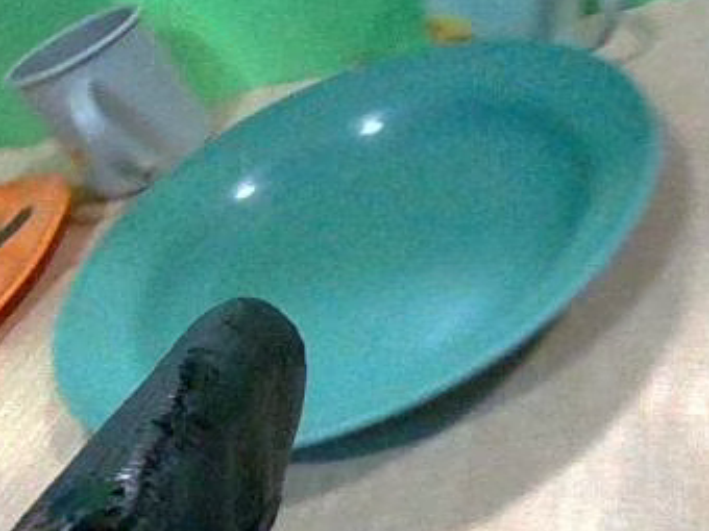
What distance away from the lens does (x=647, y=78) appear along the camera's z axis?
0.360 m

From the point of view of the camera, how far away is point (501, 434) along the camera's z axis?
0.793ft

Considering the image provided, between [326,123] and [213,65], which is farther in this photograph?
[213,65]

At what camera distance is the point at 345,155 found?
0.387m

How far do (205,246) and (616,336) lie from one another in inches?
7.53

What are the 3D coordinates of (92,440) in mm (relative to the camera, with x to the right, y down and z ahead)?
(-22, 15, 75)

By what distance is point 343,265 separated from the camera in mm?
332

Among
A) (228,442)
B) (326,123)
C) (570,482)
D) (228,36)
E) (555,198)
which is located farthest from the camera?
(228,36)

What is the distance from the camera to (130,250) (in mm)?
369

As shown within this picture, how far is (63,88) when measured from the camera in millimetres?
435

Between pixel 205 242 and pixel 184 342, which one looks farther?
pixel 205 242

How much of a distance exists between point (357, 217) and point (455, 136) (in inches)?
2.17

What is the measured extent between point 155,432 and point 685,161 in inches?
10.96

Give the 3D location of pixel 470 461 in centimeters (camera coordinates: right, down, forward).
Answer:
(3.3, 5.6, 23.9)

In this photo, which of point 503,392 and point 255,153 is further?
point 255,153

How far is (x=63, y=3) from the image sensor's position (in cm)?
53.2

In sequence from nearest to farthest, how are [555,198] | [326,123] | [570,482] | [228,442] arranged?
[228,442] < [570,482] < [555,198] < [326,123]

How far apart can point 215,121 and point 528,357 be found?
307mm

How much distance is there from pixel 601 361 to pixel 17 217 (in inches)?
14.51

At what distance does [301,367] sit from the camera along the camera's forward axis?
10.1 cm

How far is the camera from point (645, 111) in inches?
10.94

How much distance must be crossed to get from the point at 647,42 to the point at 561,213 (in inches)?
5.61

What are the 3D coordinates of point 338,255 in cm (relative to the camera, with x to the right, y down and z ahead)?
(-0.5, -0.4, 34.0)
